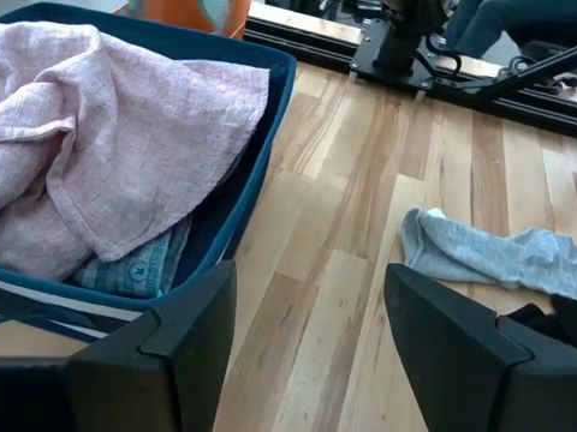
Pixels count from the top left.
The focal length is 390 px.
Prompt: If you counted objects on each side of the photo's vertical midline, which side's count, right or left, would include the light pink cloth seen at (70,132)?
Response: Left.

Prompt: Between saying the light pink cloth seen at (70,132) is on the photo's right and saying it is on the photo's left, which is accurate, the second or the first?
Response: The second.

